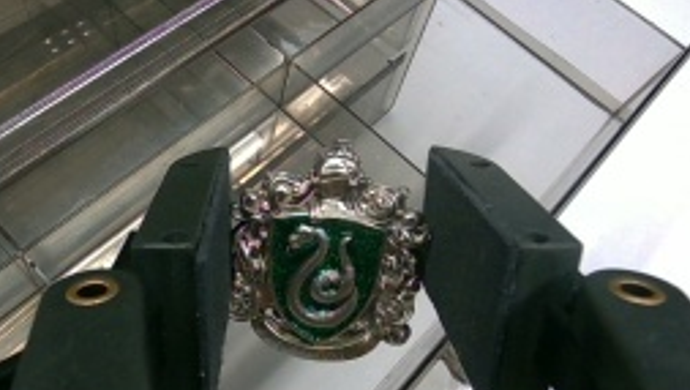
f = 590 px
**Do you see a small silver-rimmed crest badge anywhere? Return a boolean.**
true

